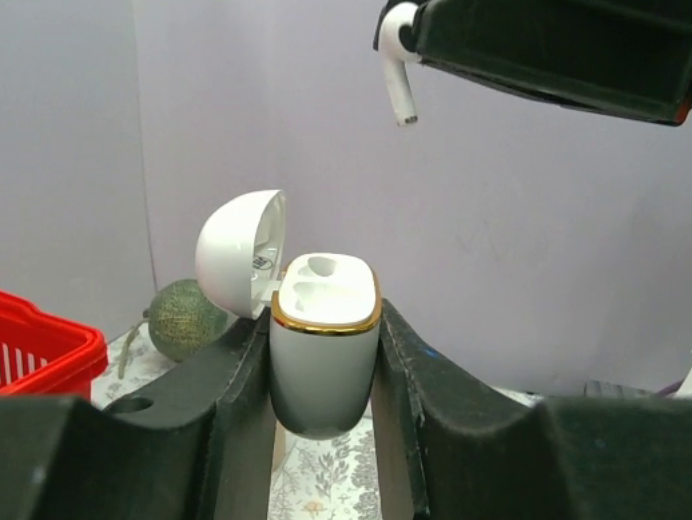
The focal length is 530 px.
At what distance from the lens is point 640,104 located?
0.151 m

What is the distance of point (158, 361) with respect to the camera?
791 millimetres

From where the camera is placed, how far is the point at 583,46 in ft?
0.476

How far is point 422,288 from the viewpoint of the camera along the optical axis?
2.621ft

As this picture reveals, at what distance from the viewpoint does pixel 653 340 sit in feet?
2.381

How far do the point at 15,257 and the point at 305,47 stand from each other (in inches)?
19.19

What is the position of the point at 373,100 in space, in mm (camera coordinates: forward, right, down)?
(728, 38, -223)

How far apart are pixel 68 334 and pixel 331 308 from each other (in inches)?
13.84

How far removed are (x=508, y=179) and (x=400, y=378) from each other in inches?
26.32

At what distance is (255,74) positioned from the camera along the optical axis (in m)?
0.768

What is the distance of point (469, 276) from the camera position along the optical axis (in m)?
0.770

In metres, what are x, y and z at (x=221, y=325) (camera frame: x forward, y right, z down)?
(0.776, -0.185, 0.097)

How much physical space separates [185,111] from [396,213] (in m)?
0.377

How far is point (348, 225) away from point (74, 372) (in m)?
0.508

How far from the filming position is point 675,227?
669mm

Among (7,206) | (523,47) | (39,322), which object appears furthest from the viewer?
(7,206)

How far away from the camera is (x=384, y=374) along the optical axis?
9.9 centimetres

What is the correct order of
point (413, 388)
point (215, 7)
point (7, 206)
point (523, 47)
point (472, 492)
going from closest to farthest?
point (472, 492), point (413, 388), point (523, 47), point (7, 206), point (215, 7)

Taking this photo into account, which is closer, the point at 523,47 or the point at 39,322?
the point at 523,47

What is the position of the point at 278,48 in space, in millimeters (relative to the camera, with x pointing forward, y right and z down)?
(744, -98, -305)

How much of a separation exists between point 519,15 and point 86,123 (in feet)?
2.502

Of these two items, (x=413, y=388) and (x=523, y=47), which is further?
(x=523, y=47)
